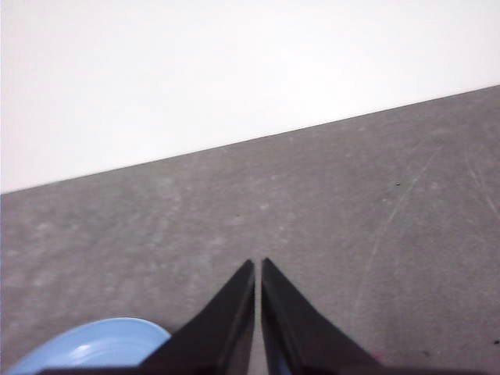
Q1. How far ahead along the tool axis is the plate near <94, 347> from the TCP, in cm?
A1. about 16.2 centimeters

Q2. If you want to line up with the plate near <94, 347>, is it a left or a right move?
A2. left

